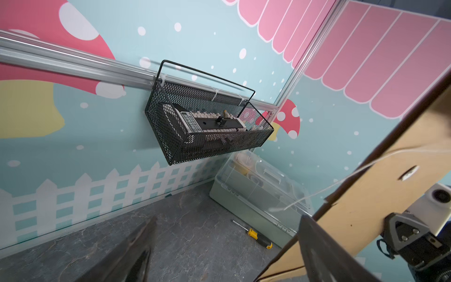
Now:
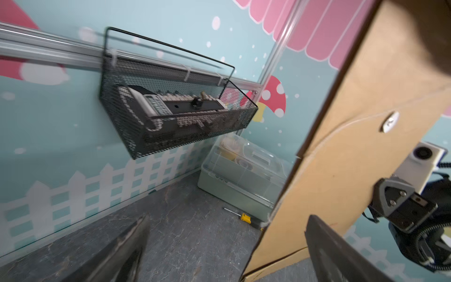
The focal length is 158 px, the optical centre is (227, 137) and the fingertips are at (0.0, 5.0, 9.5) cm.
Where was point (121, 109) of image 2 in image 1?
[163, 122]
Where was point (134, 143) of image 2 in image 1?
[170, 151]
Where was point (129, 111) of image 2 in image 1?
[169, 124]
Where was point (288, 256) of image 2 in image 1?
[294, 269]
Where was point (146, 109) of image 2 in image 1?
[183, 125]
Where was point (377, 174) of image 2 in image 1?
[390, 210]
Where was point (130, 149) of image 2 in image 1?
[167, 157]
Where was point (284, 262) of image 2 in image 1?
[292, 273]
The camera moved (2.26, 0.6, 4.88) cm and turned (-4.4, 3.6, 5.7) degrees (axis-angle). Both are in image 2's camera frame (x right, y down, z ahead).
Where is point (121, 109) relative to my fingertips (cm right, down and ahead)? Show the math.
Match in image 1: (163, 122)
Lens distortion: small
Corrected for the turn = (163, 122) rotated by (4.4, -3.6, -5.7) degrees = (149, 116)
Shift in x = 149 - 121 = 28 px
Pixels from centre = 149 - 227 = -78 px
Depth = (focal length · move right - pixels from centre · move ahead) / shift = (158 · 2.26 - (-78) · 4.88) / 28 = (357.08 - (-380.64)) / 28 = 737.72 / 28 = 26.3 cm
Right of the camera ≈ -17.7 cm
Down from the camera ≈ -4.3 cm
From the fingertips = (right, down, depth) - fingertips = (-17.7, -4.3, 26.3) - (0.0, 5.0, 9.5) = (-17.7, -9.3, 16.8) cm
Would the fingertips close on that exact spot? no
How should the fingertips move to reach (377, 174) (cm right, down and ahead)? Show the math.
Match in image 1: (390, 210)
Lens distortion: small
Corrected for the turn = (390, 210) rotated by (4.4, -3.6, -5.7) degrees = (372, 178)
Shift in x = 372 - 377 = -5 px, too small to triangulate
Estimated depth ≈ 23.2 cm
Right of the camera ≈ 22.0 cm
Down from the camera ≈ 5.2 cm
From the fingertips = (right, down, depth) - fingertips = (22.0, 5.2, 23.2) - (0.0, 5.0, 9.5) = (22.0, 0.2, 13.7) cm
Would the fingertips close on that exact spot? no
